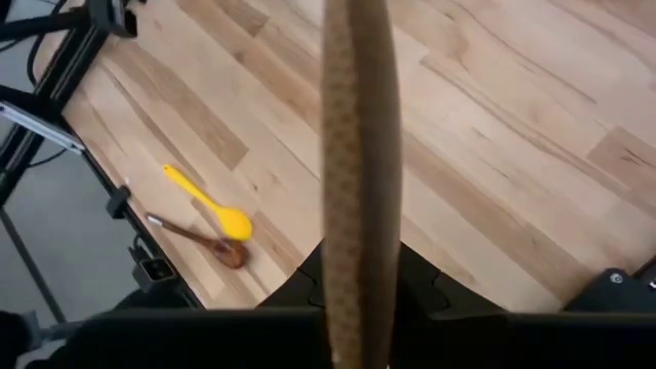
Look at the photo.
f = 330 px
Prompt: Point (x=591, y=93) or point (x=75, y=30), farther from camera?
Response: That would be point (x=75, y=30).

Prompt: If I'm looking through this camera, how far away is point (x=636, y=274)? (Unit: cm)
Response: About 33.2 centimetres.

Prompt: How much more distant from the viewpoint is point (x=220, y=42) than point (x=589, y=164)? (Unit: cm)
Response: My estimate is 18.9 centimetres.

